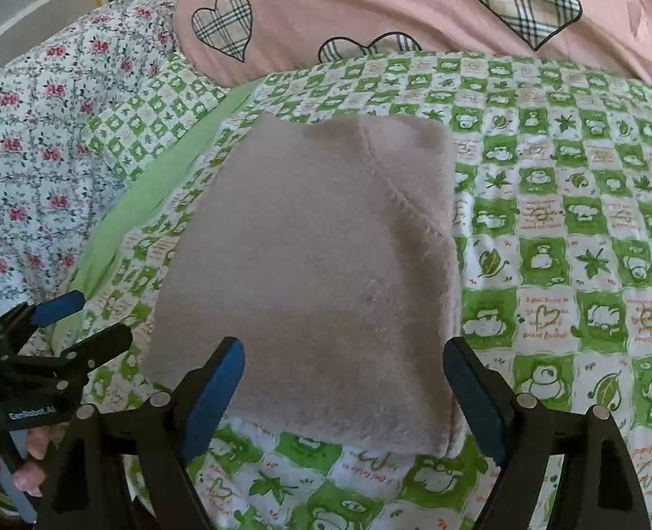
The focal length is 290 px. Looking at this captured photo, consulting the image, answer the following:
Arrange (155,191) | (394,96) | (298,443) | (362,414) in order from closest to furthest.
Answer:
(362,414), (298,443), (394,96), (155,191)

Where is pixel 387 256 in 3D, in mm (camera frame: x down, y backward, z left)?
(-5, -169, -36)

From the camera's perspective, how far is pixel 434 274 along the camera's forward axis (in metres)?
0.150

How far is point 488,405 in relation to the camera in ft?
0.222

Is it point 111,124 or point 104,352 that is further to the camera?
point 111,124

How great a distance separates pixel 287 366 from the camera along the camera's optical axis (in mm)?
151

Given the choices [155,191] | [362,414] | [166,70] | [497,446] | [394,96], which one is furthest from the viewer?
[166,70]

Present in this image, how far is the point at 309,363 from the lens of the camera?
0.148 meters

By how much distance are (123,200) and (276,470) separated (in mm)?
604

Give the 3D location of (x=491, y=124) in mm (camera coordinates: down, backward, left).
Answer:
(-159, -266, -184)

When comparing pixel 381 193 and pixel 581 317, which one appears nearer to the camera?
pixel 581 317

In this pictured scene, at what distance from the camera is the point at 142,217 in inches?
16.96

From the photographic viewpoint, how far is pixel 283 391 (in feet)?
0.473

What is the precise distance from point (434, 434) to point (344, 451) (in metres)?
0.065

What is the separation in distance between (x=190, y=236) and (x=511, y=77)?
450mm

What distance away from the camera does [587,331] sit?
0.390 ft

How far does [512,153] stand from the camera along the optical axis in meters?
0.242

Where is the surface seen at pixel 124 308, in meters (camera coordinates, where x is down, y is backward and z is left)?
(0.053, -0.298, 0.250)

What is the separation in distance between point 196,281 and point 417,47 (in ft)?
1.626

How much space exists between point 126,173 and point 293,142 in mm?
532

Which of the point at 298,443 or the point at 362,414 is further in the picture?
the point at 298,443

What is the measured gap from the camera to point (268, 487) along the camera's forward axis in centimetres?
12.9

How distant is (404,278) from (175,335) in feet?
0.528
